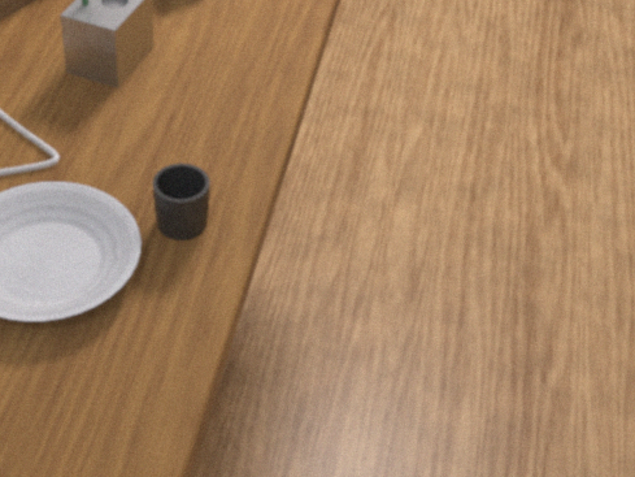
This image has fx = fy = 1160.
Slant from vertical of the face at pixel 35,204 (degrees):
62
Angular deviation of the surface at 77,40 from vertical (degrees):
0
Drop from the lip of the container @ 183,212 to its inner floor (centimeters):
4.2
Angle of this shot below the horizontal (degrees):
45
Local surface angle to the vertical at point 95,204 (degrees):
62
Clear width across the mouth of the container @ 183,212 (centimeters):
4.3
